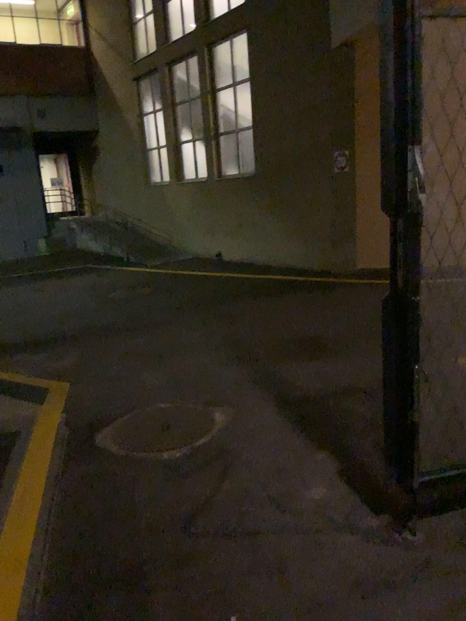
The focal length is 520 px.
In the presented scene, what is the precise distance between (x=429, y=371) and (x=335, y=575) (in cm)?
87

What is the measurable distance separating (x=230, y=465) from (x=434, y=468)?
3.70ft

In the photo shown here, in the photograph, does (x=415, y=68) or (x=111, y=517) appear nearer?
(x=415, y=68)

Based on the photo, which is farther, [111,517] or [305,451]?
[305,451]

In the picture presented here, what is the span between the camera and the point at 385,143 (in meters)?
1.88

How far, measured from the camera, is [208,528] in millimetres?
2324

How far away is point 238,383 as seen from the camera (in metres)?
4.16

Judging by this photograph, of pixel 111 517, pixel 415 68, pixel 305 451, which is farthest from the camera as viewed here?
pixel 305 451

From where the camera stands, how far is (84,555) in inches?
87.0

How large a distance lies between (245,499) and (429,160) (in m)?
1.75

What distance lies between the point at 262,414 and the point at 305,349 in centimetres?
158

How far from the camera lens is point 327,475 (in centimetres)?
272

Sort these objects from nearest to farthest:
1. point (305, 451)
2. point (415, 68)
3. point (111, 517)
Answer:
point (415, 68) → point (111, 517) → point (305, 451)

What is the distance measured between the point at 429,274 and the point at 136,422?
2306 millimetres

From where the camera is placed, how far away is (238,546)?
219 centimetres

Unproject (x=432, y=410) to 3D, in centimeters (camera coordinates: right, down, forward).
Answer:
(81, 43, 209)

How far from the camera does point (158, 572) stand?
2072mm

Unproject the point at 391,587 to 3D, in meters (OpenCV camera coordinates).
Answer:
(0.59, 1.05, 1.91)

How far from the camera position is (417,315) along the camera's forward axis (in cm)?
201

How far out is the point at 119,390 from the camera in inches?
166

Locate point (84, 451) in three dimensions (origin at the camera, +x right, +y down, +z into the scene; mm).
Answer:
(-904, 908, 3178)

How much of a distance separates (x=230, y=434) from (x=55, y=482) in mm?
1059
